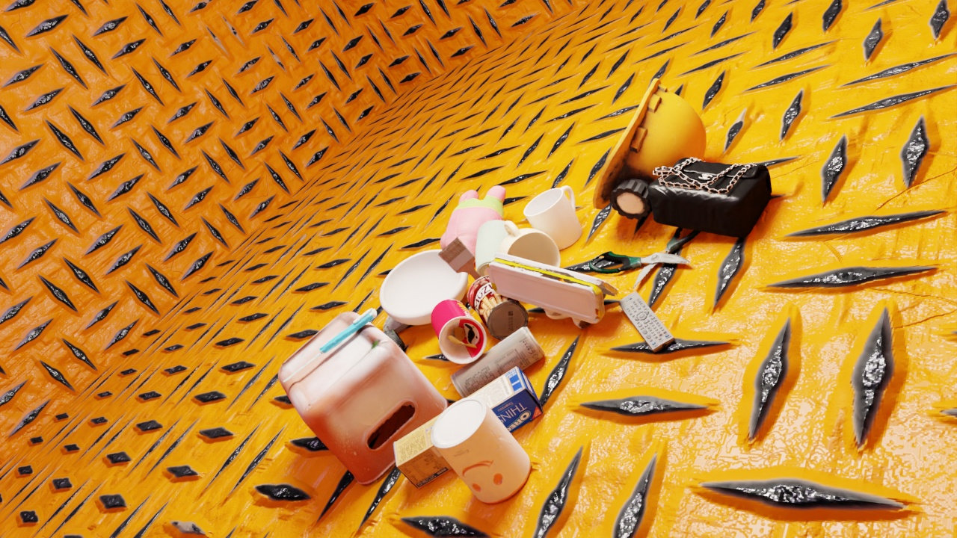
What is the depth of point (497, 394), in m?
0.90
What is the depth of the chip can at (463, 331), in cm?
110.0
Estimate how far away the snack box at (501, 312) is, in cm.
113.5
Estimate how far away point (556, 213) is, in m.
1.22
